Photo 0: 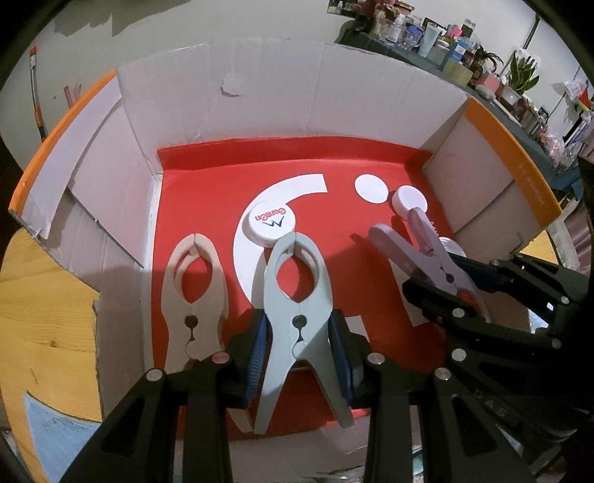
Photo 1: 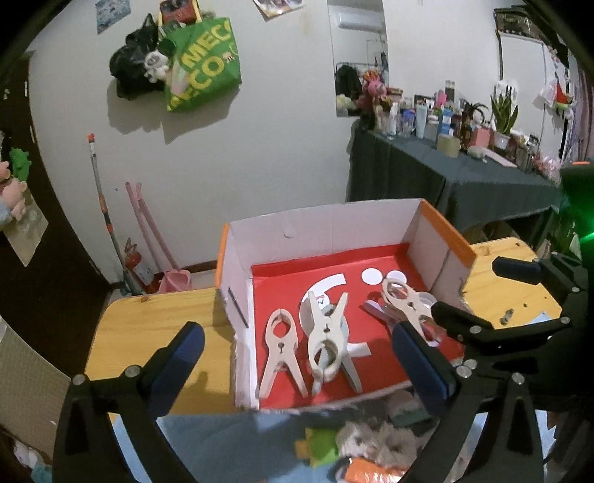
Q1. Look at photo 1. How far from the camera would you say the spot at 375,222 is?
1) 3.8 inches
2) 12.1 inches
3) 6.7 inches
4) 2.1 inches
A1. 2) 12.1 inches

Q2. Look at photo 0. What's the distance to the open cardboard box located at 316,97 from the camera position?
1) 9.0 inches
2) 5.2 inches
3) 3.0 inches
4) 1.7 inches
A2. 2) 5.2 inches

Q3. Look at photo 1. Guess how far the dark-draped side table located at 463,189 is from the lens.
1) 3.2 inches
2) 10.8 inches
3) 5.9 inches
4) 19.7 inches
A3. 4) 19.7 inches

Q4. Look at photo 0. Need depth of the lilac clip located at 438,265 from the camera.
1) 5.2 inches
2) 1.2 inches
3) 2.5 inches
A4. 1) 5.2 inches

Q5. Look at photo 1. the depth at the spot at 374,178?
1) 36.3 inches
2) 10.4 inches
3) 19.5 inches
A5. 1) 36.3 inches

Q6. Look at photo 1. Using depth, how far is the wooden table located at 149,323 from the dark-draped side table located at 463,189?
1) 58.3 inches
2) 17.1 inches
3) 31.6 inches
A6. 3) 31.6 inches

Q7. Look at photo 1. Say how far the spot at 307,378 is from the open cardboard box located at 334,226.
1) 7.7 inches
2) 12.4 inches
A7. 1) 7.7 inches

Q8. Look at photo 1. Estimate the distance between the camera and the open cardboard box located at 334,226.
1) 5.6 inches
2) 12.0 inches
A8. 2) 12.0 inches

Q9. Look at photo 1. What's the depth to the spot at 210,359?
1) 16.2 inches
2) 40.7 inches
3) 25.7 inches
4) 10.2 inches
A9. 4) 10.2 inches

